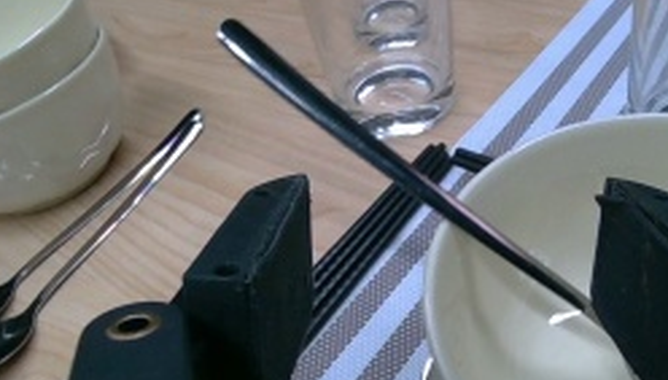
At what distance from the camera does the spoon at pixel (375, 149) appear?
5.7 inches.
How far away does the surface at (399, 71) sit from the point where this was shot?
10.7 inches.
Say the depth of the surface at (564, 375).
6.7 inches.
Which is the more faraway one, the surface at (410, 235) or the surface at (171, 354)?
The surface at (410, 235).
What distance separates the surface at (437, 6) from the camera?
10.1 inches.
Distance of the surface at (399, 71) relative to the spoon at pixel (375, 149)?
5.3 inches.
